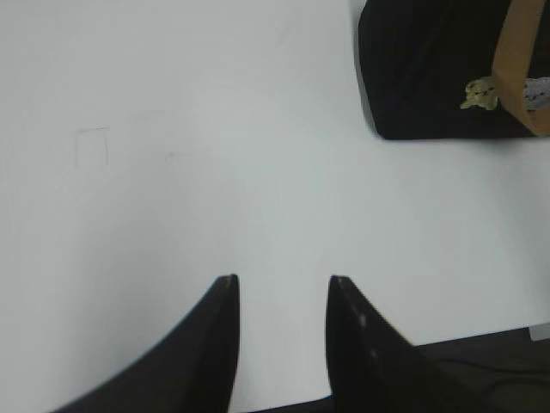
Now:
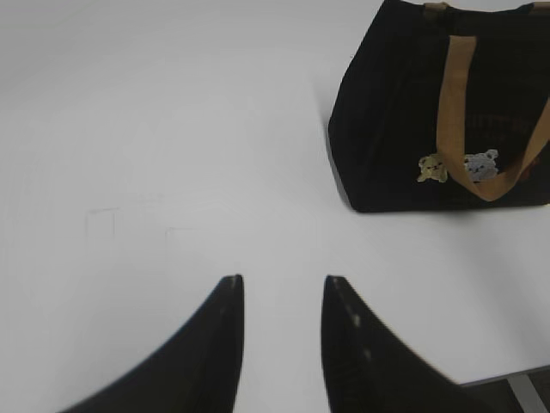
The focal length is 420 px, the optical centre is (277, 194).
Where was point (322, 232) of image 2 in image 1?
[342, 164]
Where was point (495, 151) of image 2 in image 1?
out of view
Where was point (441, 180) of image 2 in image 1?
[488, 107]
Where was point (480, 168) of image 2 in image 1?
[539, 95]
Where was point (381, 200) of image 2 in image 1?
[413, 126]
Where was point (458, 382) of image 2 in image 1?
[474, 333]
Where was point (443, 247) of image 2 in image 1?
[478, 183]
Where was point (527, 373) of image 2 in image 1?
[547, 323]
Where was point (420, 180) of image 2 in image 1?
[464, 107]
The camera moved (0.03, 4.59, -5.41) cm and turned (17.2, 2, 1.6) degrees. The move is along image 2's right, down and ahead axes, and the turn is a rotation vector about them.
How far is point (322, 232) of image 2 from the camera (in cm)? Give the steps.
In image 1: (342, 164)
Lens distortion: small
With the camera's turn undone = (342, 164) rotated by (-17.2, -2, -1.6) degrees = (329, 290)
Disparity in y = 290 − 232 = 58 px
Pixels from centre = 290 − 194 = 96 px
Depth = (focal length × move down − pixels from centre × move ahead) / disparity = (420 × 4.59 − 96 × (-5.41)) / 58 = (1927.8 − (-519.36)) / 58 = 2447.16 / 58 = 42.2 cm
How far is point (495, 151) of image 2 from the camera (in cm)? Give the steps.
In image 1: out of view, so can't triangulate
Depth ≈ 39.6 cm
